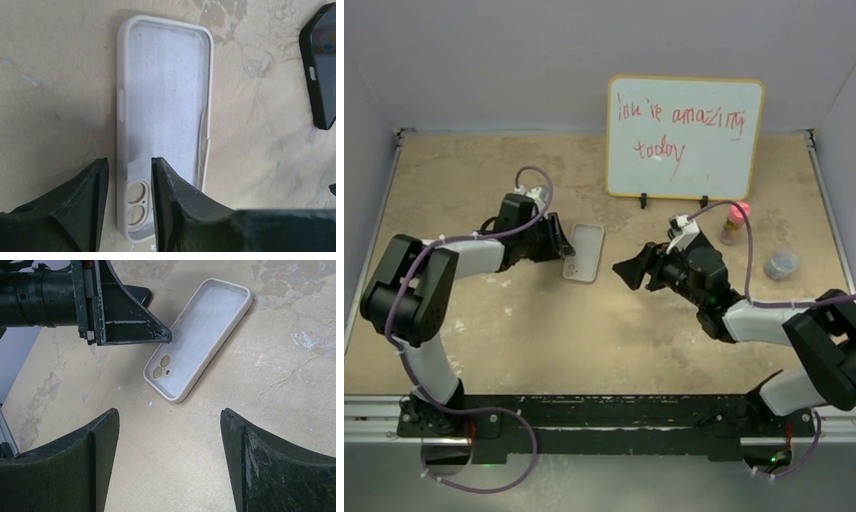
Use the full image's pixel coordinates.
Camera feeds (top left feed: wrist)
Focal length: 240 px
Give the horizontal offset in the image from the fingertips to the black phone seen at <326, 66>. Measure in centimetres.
22.9 centimetres to the right

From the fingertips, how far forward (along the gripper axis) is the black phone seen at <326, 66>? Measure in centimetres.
Approximately 15.8 centimetres

